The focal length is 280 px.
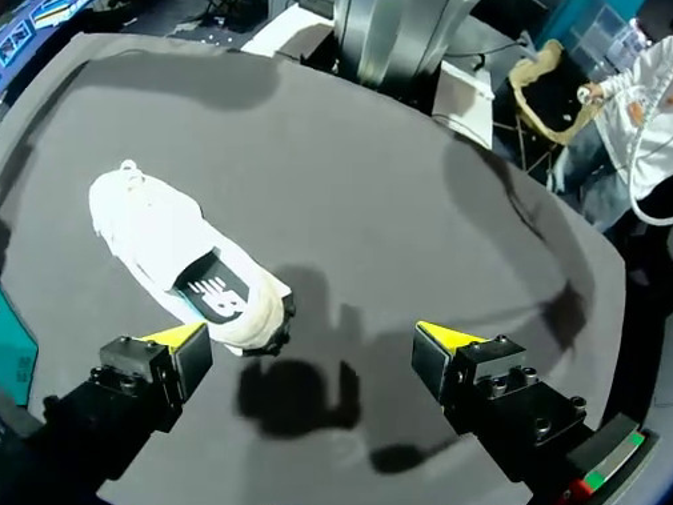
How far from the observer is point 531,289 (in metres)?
0.360

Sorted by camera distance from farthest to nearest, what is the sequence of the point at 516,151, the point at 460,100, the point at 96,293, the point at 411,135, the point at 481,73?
1. the point at 516,151
2. the point at 481,73
3. the point at 460,100
4. the point at 411,135
5. the point at 96,293

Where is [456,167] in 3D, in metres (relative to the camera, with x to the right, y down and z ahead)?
(0.184, -0.126, 0.388)

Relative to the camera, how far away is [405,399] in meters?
0.295

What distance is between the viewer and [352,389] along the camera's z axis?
0.290 metres

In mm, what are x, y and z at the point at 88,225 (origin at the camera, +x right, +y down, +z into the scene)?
(-340, -27, 276)

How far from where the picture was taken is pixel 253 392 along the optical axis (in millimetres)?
272

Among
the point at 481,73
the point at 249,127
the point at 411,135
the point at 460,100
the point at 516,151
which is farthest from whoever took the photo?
the point at 516,151

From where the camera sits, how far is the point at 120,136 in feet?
1.031

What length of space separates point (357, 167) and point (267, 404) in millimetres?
310

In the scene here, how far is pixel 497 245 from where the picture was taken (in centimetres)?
36.6

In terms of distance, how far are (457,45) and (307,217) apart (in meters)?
0.992

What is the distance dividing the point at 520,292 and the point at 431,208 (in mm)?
192

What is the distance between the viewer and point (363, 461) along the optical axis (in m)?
0.267

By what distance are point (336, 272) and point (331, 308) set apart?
0.136 feet

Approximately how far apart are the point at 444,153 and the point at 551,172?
1.598 metres

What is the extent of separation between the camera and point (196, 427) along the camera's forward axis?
0.247 metres

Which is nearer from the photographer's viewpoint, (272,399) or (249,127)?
(272,399)

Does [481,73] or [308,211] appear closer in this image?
[308,211]

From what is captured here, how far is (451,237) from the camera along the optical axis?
0.356m

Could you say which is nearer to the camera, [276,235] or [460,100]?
[276,235]

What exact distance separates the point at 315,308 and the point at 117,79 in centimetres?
55.1

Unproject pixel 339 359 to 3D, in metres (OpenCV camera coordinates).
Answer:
(0.004, 0.118, 0.296)
